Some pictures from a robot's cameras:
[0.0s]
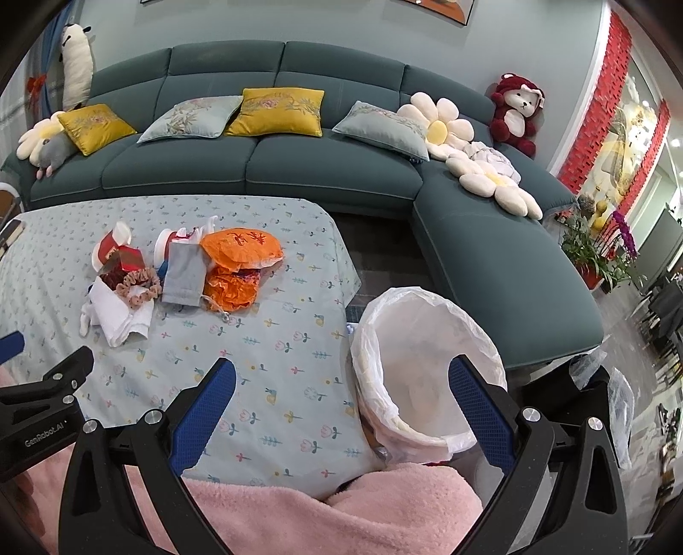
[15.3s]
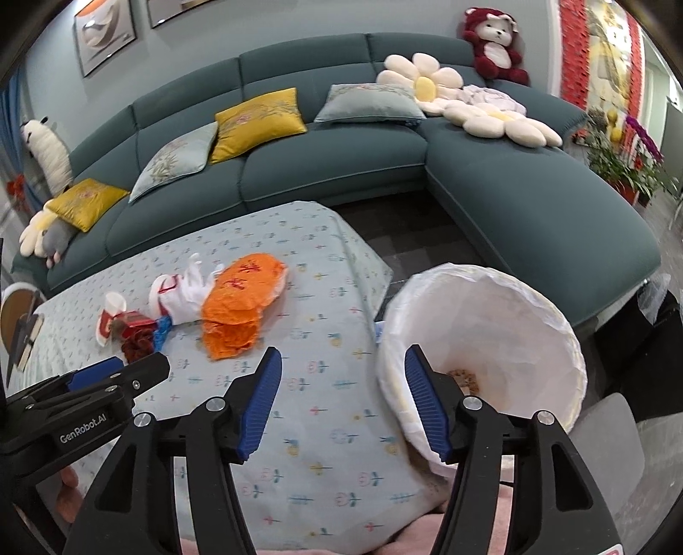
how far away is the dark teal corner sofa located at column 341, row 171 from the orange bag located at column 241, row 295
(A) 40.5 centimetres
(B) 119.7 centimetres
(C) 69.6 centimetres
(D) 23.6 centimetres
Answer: (C) 69.6 centimetres
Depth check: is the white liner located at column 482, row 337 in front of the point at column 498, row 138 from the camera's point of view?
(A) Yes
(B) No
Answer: (A) Yes
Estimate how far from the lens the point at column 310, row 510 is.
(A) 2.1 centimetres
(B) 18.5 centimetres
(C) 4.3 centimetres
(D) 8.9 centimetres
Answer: (B) 18.5 centimetres
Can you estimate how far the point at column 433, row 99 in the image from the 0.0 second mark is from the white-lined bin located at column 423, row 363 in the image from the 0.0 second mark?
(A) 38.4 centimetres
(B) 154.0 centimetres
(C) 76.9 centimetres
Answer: (B) 154.0 centimetres
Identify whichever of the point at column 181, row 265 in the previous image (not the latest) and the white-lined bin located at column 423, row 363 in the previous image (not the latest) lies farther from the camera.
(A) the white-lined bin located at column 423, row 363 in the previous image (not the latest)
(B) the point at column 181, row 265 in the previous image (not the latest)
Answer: (A) the white-lined bin located at column 423, row 363 in the previous image (not the latest)
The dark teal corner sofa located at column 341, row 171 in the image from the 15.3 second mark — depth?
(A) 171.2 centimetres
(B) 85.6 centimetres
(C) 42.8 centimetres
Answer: (B) 85.6 centimetres
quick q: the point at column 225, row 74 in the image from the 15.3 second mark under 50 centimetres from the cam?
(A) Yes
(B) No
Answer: (B) No
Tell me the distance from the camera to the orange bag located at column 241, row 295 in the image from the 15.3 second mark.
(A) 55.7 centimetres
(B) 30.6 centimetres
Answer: (B) 30.6 centimetres
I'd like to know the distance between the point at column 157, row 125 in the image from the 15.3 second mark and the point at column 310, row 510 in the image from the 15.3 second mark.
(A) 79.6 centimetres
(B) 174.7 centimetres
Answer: (B) 174.7 centimetres
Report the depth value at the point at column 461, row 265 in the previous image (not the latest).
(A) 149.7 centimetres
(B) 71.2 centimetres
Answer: (B) 71.2 centimetres
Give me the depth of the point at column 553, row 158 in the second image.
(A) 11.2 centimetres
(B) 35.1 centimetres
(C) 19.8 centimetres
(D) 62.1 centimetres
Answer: (D) 62.1 centimetres
